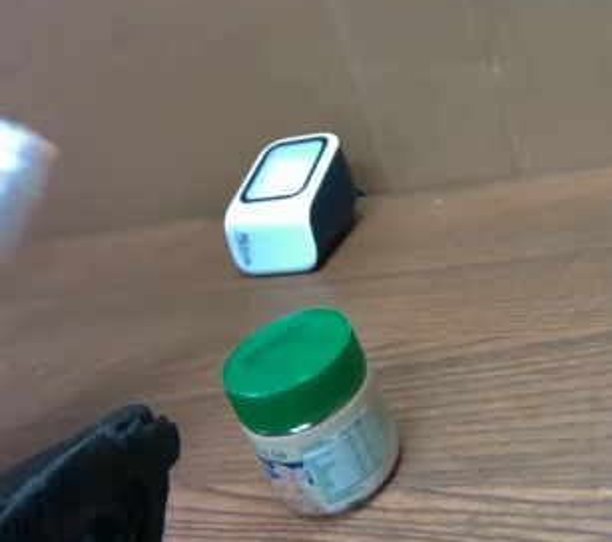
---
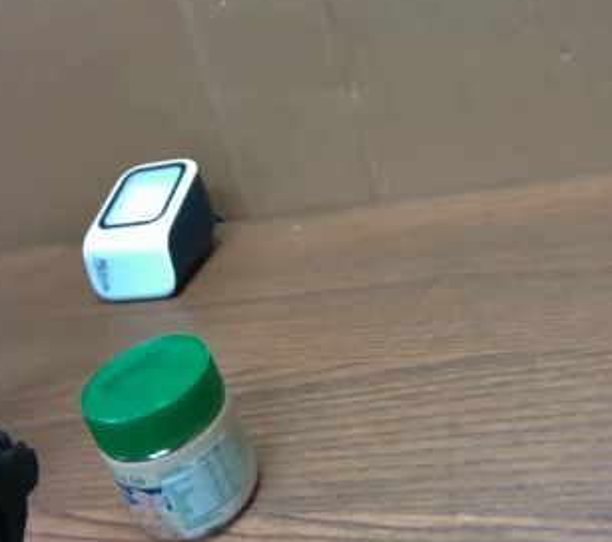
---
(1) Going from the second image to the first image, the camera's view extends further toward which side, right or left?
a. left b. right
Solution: a.
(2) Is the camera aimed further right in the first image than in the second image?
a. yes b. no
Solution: b.
